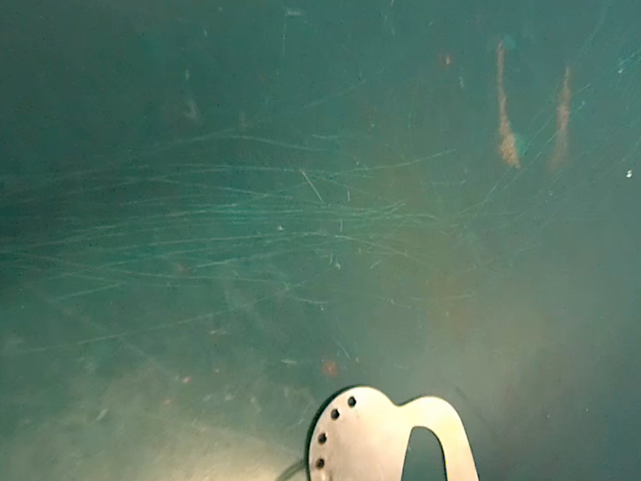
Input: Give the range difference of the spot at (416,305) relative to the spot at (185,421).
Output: 0.050 metres.
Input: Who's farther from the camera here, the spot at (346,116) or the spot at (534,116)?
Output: The spot at (534,116).
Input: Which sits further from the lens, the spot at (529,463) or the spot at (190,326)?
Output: The spot at (529,463).
